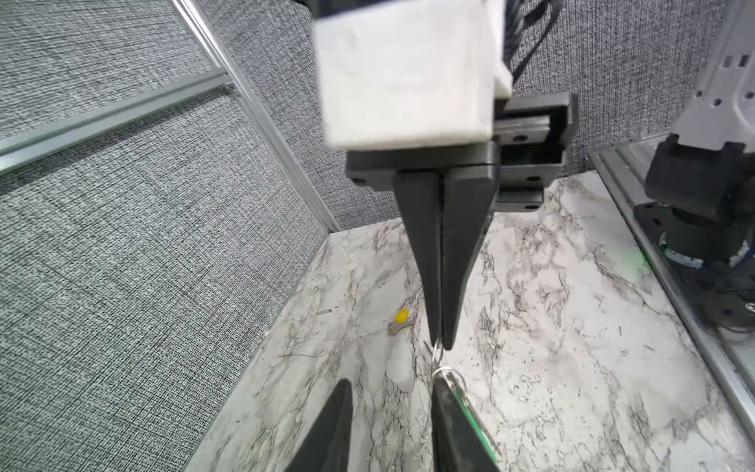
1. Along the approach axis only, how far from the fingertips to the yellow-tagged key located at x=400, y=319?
0.302 metres.
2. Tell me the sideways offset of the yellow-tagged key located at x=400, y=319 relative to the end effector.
Right by 0.026 metres.
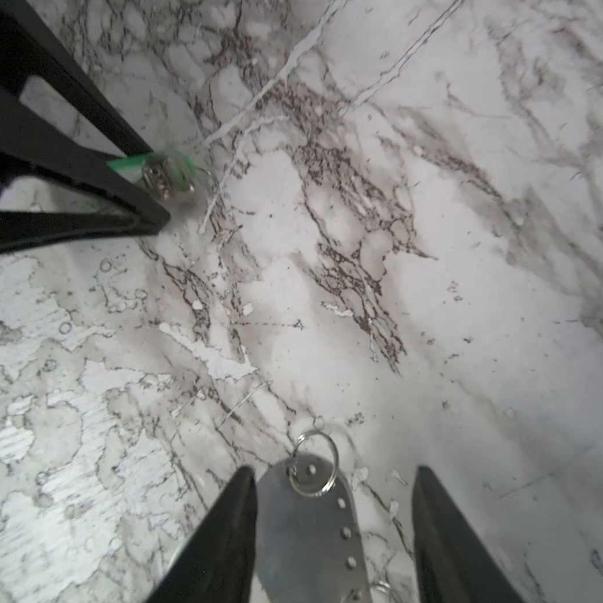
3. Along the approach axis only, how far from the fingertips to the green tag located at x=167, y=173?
0.129 metres.
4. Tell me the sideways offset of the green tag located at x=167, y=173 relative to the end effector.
Left by 0.080 metres.
